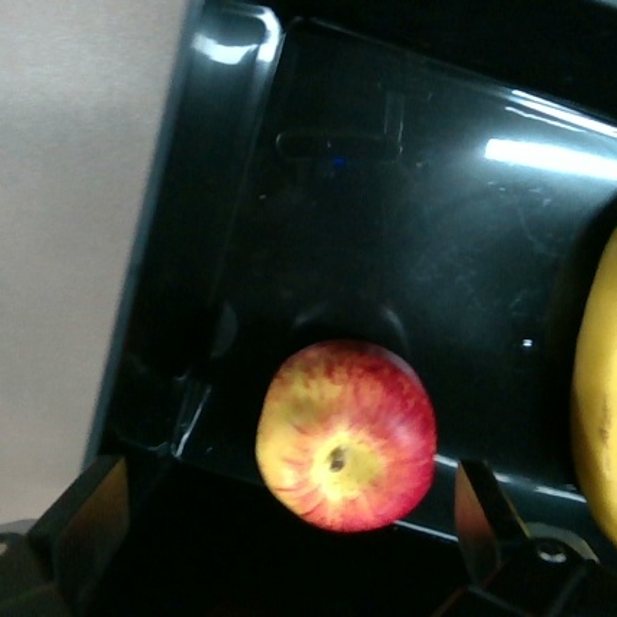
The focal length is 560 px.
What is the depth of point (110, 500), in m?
0.139
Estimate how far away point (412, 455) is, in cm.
20.8
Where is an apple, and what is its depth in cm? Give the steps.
Location: (346, 444)
Edges: (346, 340), (346, 531)
Span in the image = 531 - 340 = 191 px
Real span ≈ 7.3 cm
Depth = focal length * real span / span in the image = 560 * 7.3 / 191 = 21.4 cm
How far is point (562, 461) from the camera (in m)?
0.278
